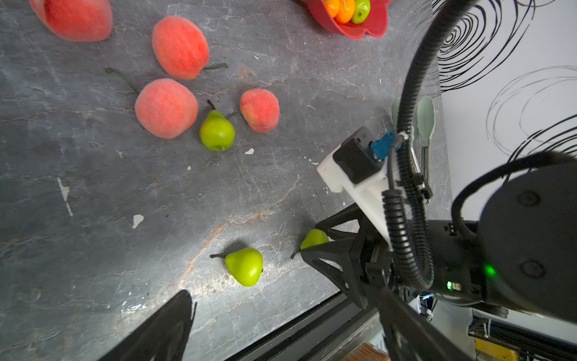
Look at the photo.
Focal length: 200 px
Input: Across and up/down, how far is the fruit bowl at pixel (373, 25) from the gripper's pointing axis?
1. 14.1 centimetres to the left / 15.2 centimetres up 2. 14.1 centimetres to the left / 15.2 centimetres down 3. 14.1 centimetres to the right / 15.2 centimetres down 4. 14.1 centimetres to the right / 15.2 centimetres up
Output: 4.
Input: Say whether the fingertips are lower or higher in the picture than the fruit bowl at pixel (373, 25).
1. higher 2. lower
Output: 2.
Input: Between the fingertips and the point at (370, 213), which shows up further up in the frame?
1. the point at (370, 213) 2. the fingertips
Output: 1.
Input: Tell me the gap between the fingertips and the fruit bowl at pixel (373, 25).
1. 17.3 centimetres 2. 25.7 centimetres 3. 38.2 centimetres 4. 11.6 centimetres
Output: 3.
